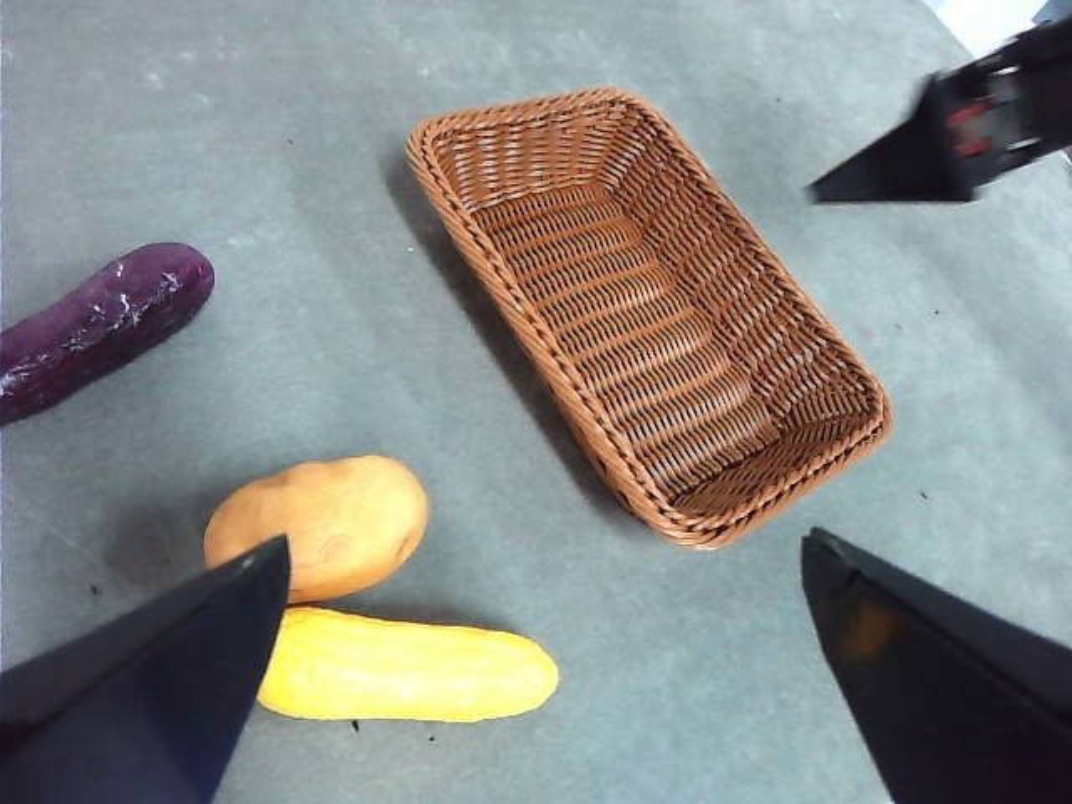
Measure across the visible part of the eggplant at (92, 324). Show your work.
Real span ~ 4.0 cm
Opposite edges: (72, 291), (120, 367)
Span in pixels = sqrt((120 - 72)**2 + (367 - 291)**2) = 90 px
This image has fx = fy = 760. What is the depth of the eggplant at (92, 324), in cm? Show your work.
Depth = focal length * real span / span in pixels = 760 * 4.0 / 90 = 33.8 cm
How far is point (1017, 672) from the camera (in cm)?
8.4
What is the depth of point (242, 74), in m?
0.504
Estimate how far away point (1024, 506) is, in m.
0.541
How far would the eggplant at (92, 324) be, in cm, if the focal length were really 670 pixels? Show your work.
Depth = focal length * real span / span in pixels = 670 * 4.0 / 90 = 29.8 cm
